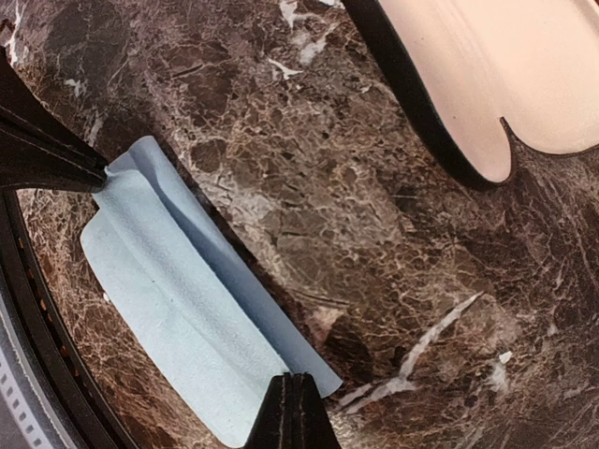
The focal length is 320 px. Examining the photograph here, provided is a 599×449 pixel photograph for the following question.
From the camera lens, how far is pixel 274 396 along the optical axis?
0.078 meters

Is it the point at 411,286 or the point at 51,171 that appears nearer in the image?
the point at 51,171

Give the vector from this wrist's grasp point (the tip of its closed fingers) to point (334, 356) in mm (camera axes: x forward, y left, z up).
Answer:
(24, -17, 1)

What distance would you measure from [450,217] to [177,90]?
0.448 ft

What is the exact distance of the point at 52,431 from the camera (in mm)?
142

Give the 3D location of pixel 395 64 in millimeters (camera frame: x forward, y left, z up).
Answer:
(75, -28, 43)

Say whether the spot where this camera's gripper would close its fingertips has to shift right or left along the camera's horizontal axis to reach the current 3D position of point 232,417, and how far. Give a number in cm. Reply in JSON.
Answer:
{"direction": "left", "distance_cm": 2.6}

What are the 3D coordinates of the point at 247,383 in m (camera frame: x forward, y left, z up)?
(0.118, 0.017, -0.064)

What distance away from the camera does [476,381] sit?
105mm

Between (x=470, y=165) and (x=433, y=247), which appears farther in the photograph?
(x=433, y=247)

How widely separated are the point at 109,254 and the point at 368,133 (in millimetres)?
132

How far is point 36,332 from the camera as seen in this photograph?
15.3cm

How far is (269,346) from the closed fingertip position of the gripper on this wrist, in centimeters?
2.1

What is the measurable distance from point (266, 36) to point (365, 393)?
0.538ft

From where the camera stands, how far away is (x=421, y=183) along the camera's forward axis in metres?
0.116

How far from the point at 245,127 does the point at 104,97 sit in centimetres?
9.6

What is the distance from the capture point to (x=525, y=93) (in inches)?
3.82

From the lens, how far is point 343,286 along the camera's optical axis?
119mm

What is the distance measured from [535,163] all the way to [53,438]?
31.5cm

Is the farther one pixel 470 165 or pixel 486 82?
pixel 486 82

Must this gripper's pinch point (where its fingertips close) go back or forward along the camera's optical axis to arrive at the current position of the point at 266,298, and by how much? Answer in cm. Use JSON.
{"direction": "forward", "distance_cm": 2.9}

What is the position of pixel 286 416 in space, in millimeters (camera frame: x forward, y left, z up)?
(73, 1, -49)

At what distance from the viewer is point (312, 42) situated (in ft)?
0.427

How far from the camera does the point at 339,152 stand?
124 mm

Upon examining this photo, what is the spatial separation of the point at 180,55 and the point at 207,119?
45 mm
